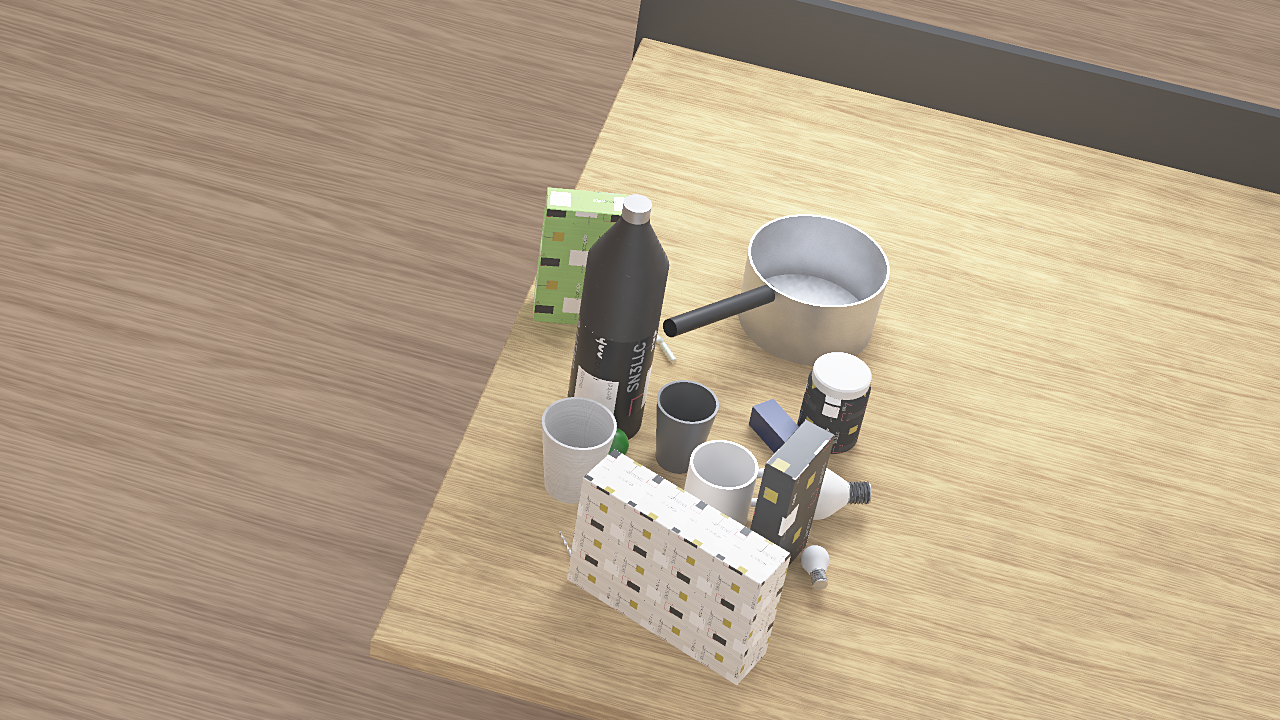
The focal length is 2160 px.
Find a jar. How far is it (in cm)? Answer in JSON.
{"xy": [837, 398], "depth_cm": 239.9}
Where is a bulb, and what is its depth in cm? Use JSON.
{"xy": [816, 565], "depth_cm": 229.8}
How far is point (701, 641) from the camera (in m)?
2.191
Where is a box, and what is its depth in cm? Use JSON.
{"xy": [792, 488], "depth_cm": 219.0}
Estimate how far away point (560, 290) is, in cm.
253.2
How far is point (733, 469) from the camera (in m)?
2.363
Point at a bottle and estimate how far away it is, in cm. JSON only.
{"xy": [620, 316], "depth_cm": 229.8}
